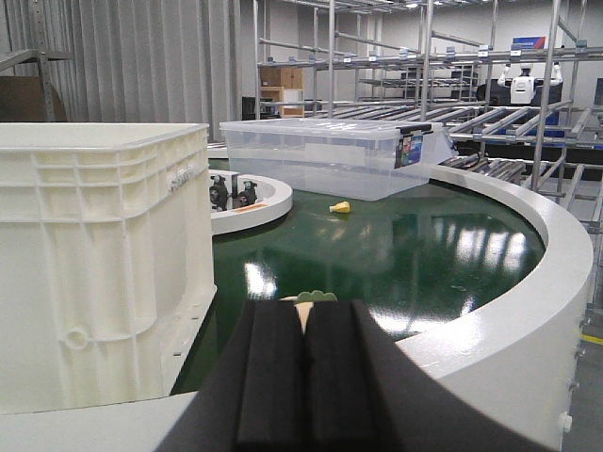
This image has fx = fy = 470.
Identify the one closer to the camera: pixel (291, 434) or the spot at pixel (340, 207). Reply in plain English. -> That's pixel (291, 434).
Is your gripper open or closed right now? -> It looks closed.
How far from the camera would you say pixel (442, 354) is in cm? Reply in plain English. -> Pixel (442, 354) sits about 36.2 cm away.
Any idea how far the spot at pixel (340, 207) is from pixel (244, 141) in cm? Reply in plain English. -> 53.5 cm or so.
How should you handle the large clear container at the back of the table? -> Hold it firmly by opposite sides and keep it level, without squeezing hard enough to flex its walls.
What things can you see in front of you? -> I can see a cream-coloured bin, a clear plastic container, a small yellow object, some dark objects, a partly hidden tan and green item, and metal racks behind a dark green table with a white rim.
